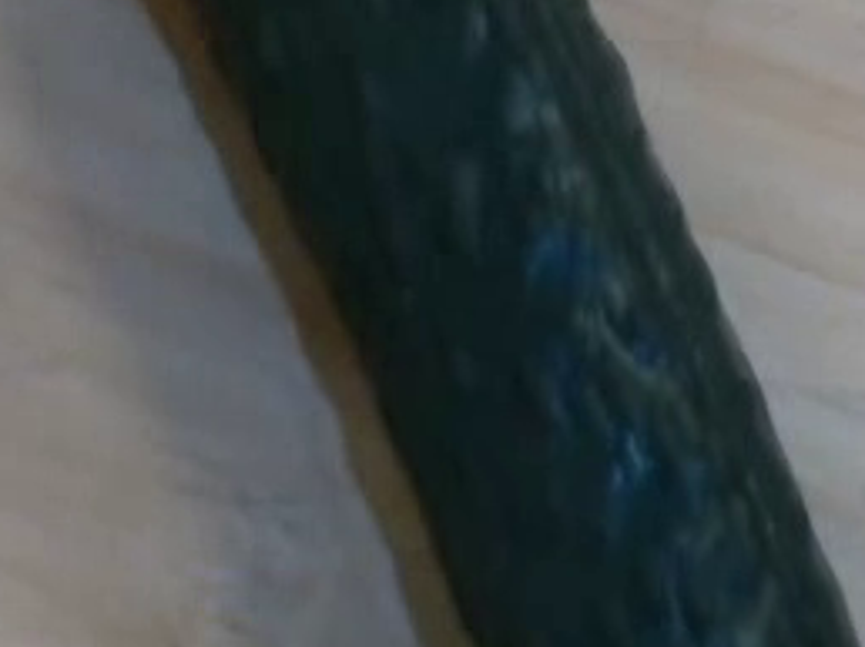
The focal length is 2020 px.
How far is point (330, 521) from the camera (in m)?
0.23
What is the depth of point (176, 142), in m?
0.24
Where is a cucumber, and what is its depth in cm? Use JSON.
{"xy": [424, 72], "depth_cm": 20.0}
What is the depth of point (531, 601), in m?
0.20
